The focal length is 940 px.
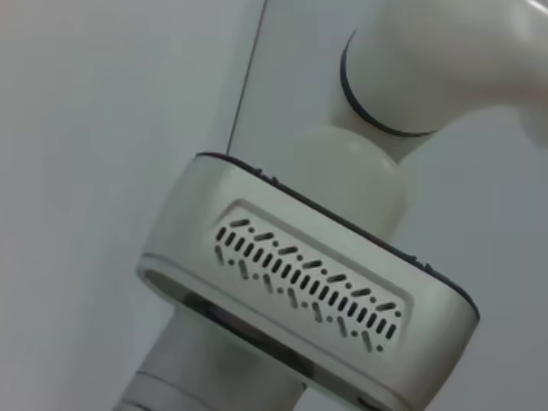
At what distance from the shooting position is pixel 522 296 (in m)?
0.828

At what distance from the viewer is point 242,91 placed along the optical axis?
3.194ft

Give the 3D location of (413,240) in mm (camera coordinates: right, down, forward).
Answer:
(129, 33, 874)

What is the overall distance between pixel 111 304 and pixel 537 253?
1.240 feet

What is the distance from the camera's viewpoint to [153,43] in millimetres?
817

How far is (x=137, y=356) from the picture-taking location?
0.880 m

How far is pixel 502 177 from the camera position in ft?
2.803

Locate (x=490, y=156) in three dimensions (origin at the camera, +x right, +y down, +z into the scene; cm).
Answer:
(19.7, -4.5, 86.2)

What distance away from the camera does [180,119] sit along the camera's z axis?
0.877m

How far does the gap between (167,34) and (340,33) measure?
196 mm

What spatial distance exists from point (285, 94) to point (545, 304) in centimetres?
32.7

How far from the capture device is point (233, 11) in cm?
93.3

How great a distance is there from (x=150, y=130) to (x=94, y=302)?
0.526ft

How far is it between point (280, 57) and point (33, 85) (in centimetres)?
33.8

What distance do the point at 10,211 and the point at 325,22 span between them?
408 mm

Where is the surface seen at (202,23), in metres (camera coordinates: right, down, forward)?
(-0.068, -0.172, 0.885)

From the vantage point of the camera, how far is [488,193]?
856mm

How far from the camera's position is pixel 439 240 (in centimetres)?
86.4
